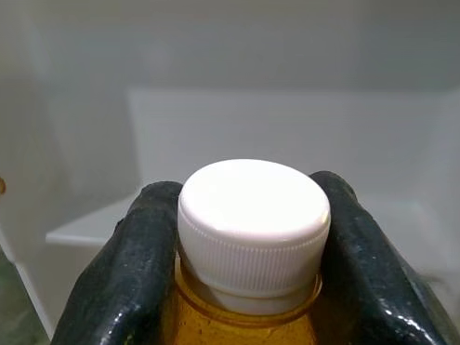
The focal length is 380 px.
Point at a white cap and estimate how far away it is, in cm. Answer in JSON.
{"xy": [255, 225], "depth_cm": 6.3}
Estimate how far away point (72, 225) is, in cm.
29.8
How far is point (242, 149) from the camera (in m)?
0.286
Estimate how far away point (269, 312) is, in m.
0.068
